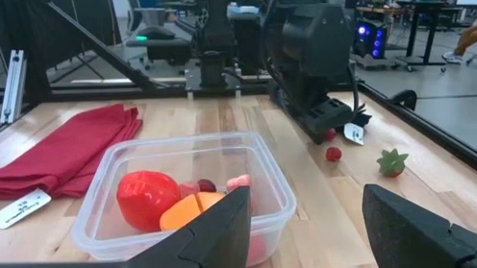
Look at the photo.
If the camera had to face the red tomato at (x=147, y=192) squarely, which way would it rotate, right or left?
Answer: left
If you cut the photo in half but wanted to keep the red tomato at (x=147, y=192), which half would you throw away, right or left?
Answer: right
